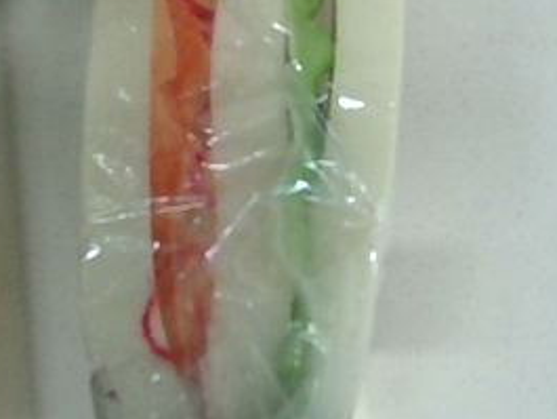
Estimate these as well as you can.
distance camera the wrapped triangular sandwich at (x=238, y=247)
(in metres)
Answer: It's about 0.110 metres away.
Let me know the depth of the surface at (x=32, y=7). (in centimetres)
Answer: It's 16.8 centimetres away.
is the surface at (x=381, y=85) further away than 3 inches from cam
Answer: yes
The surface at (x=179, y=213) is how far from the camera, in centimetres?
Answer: I'd say 11.0 centimetres.
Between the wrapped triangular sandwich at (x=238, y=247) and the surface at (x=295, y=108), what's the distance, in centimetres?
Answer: I'd say 2.1 centimetres.
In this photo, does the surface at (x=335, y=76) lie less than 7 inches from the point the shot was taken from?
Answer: yes
